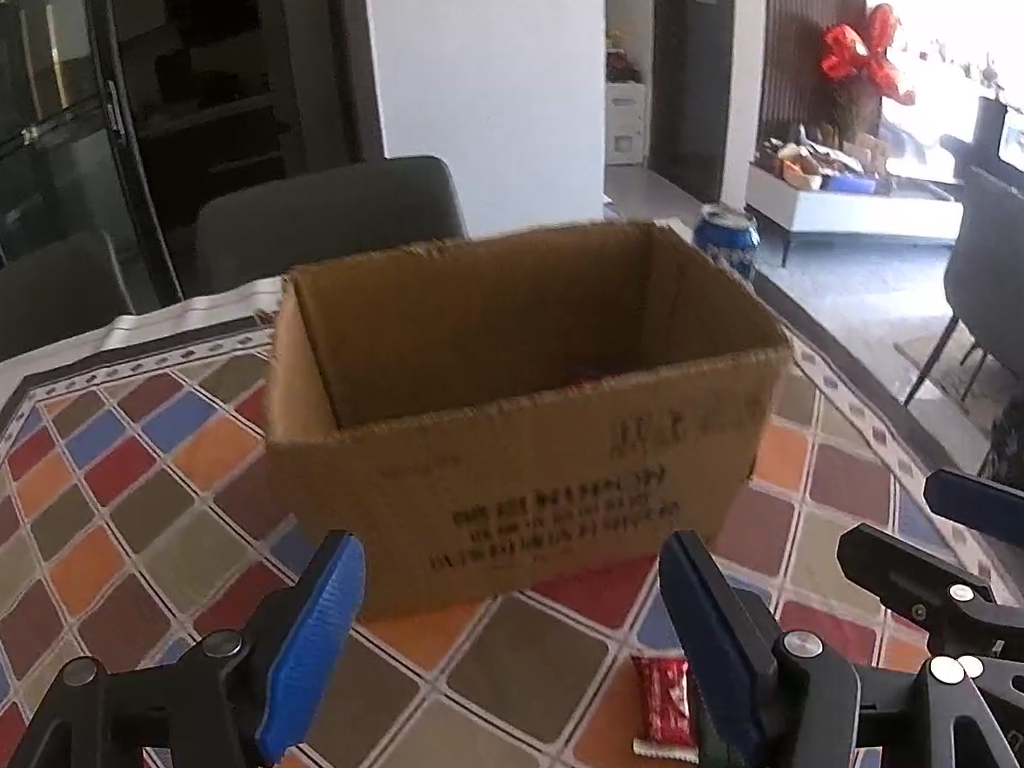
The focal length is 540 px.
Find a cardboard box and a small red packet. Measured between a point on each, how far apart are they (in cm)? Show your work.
Cardboard box: pixel (515, 411), depth ≈ 19.5 cm
Small red packet: pixel (665, 737), depth ≈ 20.9 cm
Difference across the image ≈ 17.1 cm
Depth difference = 20.9 − 19.5 = 1.4 cm
Total distance = √(difference across the image² + depth difference²) = √(17.1² + 1.4²) = 17.2 cm
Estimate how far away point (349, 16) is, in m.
0.980
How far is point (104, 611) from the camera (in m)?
0.272
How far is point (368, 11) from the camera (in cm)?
98.6
